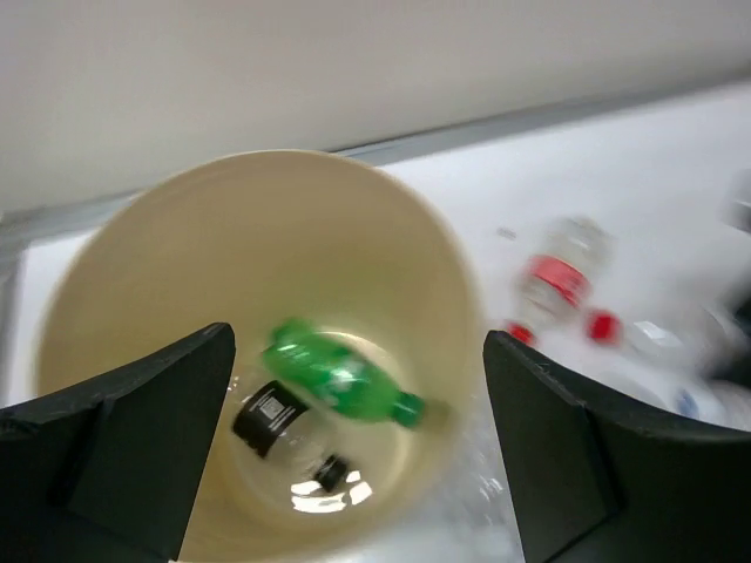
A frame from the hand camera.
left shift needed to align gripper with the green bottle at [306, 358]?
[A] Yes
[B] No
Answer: [A] Yes
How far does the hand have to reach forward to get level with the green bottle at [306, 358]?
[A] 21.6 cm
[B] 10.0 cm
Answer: [B] 10.0 cm
